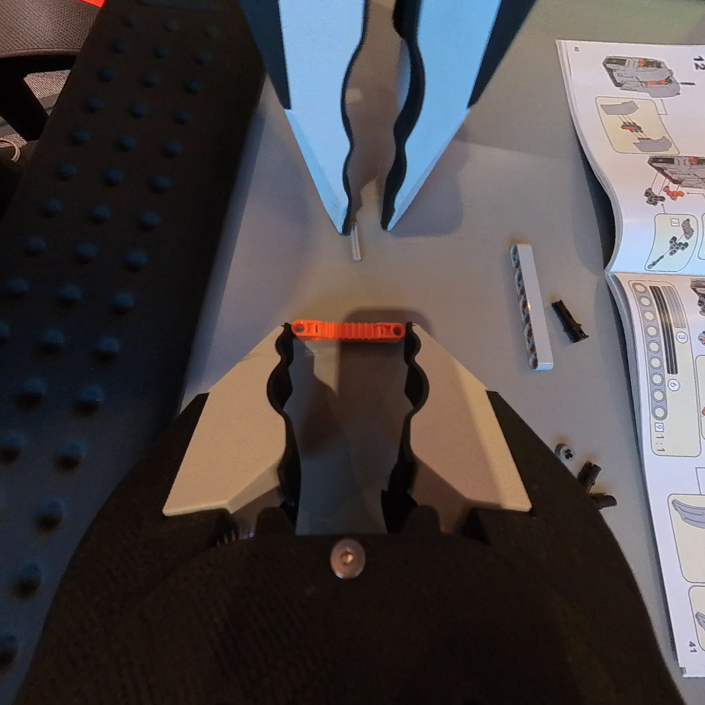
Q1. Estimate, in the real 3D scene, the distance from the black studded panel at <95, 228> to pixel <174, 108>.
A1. 8.0 cm

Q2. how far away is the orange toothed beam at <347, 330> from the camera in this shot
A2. 14.4 cm

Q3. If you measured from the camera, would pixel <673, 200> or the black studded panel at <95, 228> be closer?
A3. The black studded panel at <95, 228>

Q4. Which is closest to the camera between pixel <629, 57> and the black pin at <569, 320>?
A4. The black pin at <569, 320>

